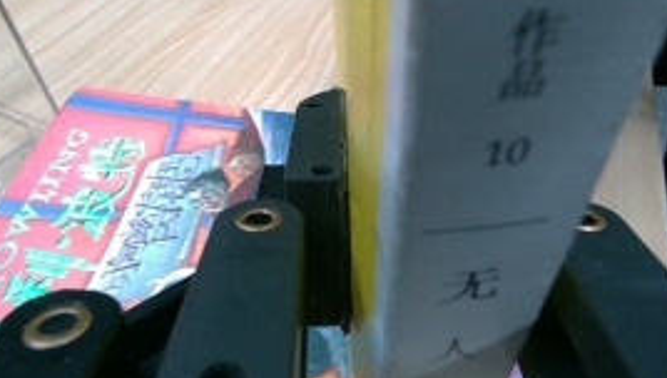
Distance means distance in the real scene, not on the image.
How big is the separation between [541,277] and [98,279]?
18.4 centimetres

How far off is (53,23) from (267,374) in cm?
49.9

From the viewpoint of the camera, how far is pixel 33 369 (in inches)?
2.23

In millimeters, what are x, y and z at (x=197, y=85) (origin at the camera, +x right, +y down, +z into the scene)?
(-96, -74, 382)

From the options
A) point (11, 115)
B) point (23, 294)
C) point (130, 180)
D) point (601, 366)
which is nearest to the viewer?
point (601, 366)

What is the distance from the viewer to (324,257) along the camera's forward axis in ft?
0.297

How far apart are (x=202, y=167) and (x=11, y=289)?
8.4 cm

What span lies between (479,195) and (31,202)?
226 mm

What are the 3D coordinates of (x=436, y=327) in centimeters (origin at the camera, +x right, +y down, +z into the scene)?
(1.2, 1.6, 6.3)

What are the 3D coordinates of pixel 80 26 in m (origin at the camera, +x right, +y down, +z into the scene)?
(-0.214, -0.139, 0.454)

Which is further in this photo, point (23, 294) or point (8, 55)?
point (8, 55)

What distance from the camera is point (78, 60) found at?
1.366 feet

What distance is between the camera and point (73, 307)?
6.5cm

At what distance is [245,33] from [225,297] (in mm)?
395

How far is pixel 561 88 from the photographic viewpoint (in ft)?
0.137

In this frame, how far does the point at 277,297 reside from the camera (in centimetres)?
6.3

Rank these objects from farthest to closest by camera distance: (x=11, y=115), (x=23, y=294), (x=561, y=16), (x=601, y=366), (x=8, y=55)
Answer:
(x=11, y=115), (x=8, y=55), (x=23, y=294), (x=601, y=366), (x=561, y=16)

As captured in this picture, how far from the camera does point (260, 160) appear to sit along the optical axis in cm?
24.1

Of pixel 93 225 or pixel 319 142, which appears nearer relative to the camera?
pixel 319 142

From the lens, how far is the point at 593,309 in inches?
2.38

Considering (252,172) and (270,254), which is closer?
(270,254)

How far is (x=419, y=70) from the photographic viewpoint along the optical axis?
3.9 centimetres

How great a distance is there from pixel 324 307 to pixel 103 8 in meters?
0.470
